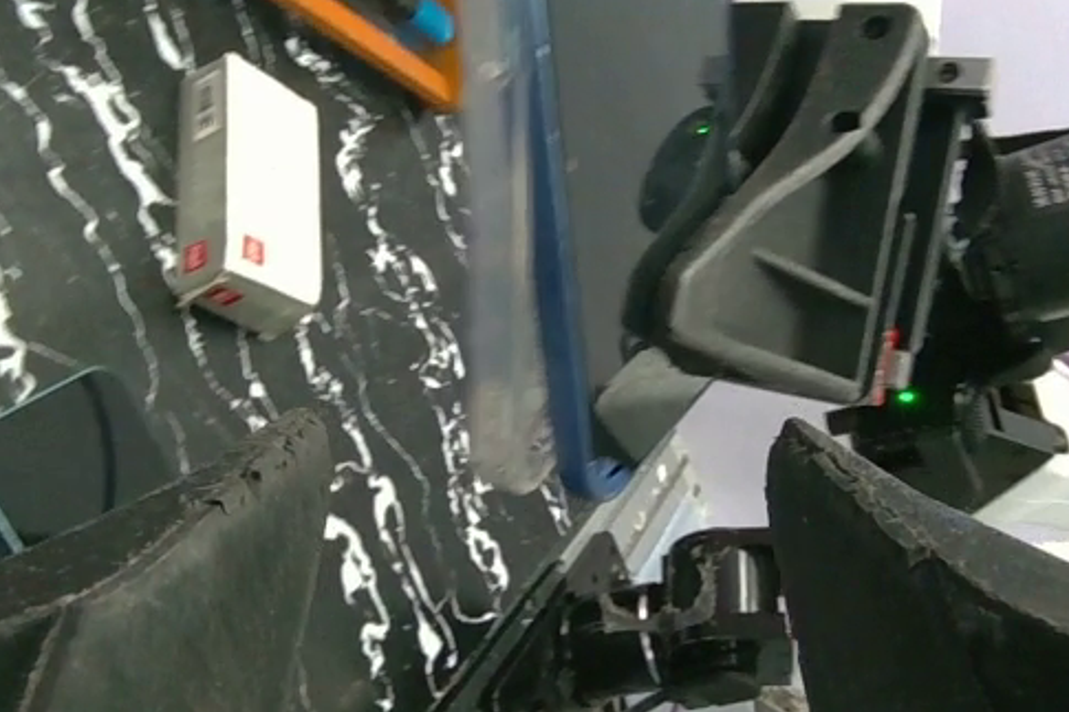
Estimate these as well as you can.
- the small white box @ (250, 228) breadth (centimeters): 6.1
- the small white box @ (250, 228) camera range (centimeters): 40.3
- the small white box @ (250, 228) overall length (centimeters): 12.0
